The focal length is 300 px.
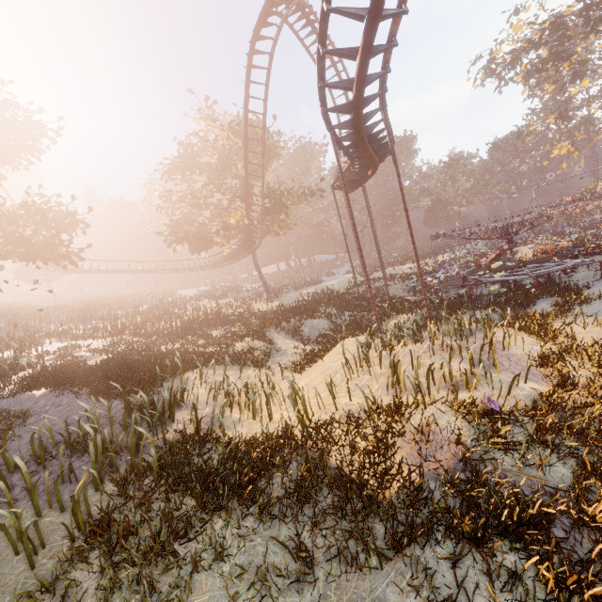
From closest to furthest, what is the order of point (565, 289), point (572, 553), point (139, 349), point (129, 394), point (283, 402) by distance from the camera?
point (572, 553), point (283, 402), point (129, 394), point (565, 289), point (139, 349)

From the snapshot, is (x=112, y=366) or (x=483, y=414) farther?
(x=112, y=366)

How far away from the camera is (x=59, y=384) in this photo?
43.7ft

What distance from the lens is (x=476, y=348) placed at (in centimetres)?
1083

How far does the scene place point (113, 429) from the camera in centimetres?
891

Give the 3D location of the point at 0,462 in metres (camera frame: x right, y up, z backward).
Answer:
(-7.90, -4.24, -7.91)

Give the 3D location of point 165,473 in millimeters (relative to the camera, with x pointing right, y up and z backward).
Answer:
(-2903, -3687, -6430)

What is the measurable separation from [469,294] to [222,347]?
48.0 ft

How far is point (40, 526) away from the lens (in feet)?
18.0

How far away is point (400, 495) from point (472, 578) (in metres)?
1.52

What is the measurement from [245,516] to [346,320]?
16.4 metres

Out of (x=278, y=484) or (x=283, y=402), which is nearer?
(x=278, y=484)

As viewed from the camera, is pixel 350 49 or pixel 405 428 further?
pixel 350 49

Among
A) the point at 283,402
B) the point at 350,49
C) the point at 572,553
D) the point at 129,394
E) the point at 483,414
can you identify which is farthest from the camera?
the point at 129,394

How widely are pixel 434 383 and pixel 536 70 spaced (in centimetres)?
4475

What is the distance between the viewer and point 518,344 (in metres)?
11.0

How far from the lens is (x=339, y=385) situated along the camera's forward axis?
33.2 feet

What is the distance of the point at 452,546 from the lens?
12.9 ft

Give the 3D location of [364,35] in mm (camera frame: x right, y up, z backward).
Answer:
(1664, 6966, -7891)

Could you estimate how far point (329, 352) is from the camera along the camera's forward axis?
15.2 metres

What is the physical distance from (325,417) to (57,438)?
309 inches

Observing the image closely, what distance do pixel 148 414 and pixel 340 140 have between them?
12155 millimetres

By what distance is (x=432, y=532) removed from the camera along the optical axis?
4.26 metres
